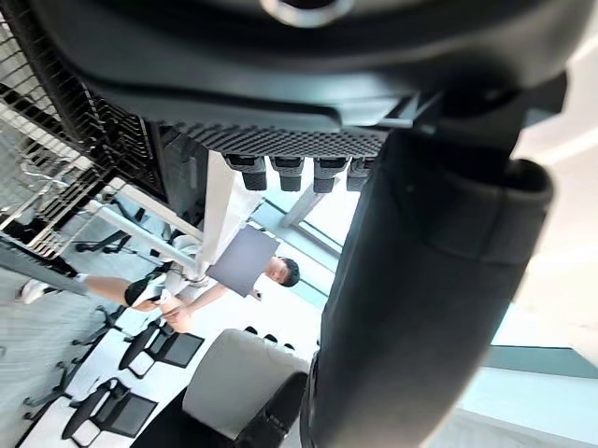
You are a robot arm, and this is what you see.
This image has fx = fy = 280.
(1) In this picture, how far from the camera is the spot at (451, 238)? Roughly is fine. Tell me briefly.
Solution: The depth is 0.04 m.
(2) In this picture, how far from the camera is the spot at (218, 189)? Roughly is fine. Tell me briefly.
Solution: The depth is 0.43 m.
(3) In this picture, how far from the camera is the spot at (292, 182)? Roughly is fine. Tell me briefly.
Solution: The depth is 0.17 m.
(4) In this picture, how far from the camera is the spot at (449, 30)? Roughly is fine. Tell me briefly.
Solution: The depth is 0.04 m.
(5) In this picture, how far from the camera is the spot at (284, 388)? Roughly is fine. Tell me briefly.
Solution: The depth is 0.18 m.
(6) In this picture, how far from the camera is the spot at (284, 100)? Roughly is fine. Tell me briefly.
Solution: The depth is 0.04 m.
